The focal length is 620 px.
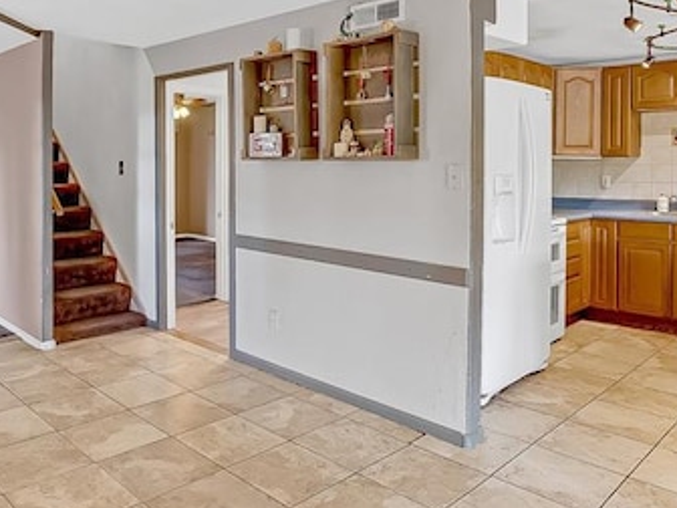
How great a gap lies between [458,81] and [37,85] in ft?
10.1

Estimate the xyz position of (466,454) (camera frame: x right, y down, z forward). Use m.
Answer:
(0.59, 0.94, 3.17)

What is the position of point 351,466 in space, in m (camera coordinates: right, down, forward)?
(0.04, 0.95, 2.98)

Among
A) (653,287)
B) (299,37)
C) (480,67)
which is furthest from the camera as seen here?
(653,287)

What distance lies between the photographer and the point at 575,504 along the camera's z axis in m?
2.78

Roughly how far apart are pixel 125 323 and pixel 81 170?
1.86 metres

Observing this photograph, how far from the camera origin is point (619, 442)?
338 centimetres

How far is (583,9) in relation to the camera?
12.8 feet

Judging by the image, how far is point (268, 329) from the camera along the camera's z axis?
417 cm

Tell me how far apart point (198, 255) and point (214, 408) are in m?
5.33

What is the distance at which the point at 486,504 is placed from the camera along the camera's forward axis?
8.98 ft

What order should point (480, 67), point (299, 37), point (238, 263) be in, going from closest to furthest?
point (480, 67) < point (299, 37) < point (238, 263)

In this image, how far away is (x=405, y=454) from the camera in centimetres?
313

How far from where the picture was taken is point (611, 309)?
5.76m

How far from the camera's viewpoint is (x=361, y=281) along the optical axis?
3.59 meters

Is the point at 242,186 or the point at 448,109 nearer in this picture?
the point at 448,109

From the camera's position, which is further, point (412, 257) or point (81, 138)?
point (81, 138)

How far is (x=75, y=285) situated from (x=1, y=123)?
4.91 feet

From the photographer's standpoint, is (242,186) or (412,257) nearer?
(412,257)

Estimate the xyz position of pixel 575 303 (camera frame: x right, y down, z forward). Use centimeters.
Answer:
(193, 38, 551)

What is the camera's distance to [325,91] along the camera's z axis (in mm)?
3394

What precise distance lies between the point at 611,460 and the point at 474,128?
1674mm

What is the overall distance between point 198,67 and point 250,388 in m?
2.30
